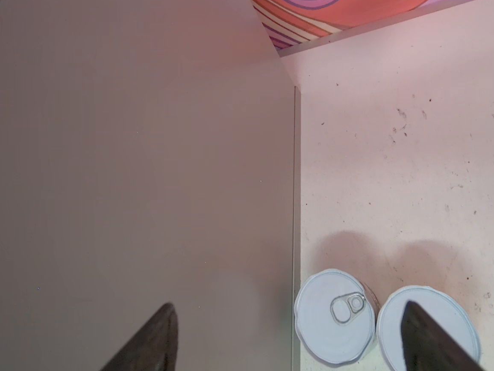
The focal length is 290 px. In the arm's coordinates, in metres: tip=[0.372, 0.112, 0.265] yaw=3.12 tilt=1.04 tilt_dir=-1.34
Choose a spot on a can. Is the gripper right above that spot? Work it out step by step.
Can: pixel (336, 304)
Going straight down, the gripper lands at: (366, 325)
Error right in the image ≈ -0.024 m
Error up in the image ≈ 0.016 m
Image right, in the arm's axes = (cos(yaw), sin(yaw)) = (cos(3.12), sin(3.12)) = (-1.000, 0.022)
Image up, in the arm's axes = (-sin(yaw), cos(yaw)) = (-0.022, -1.000)
Move = error right × image right + error up × image up = -0.024 × (-1.000, 0.022) + 0.016 × (-0.022, -1.000) = (0.024, -0.017) m
Goal = tip + move = (0.372, 0.112) + (0.024, -0.017) = (0.396, 0.095) m
Distance to move = √(0.024² + (-0.017)²) = 0.029 m
Lined up (within 0.02 m)? 0.029 ≥ 0.02, so no
